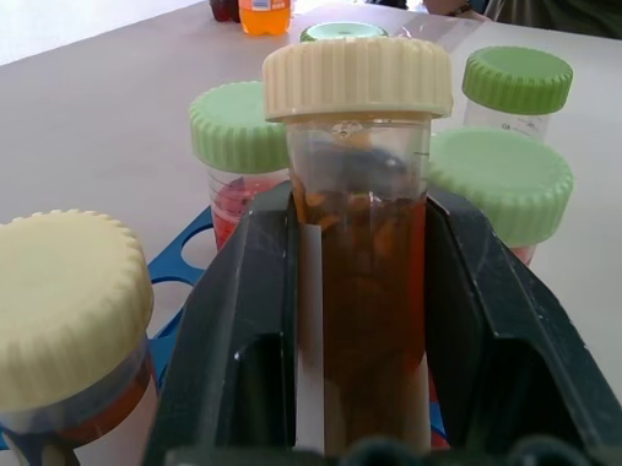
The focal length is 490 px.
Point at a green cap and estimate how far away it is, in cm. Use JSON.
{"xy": [510, 174], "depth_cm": 12.6}
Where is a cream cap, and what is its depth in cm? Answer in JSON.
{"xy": [36, 307], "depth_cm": 8.6}
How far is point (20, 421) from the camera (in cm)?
8.7
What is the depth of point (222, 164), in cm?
14.3
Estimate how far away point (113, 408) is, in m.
0.096
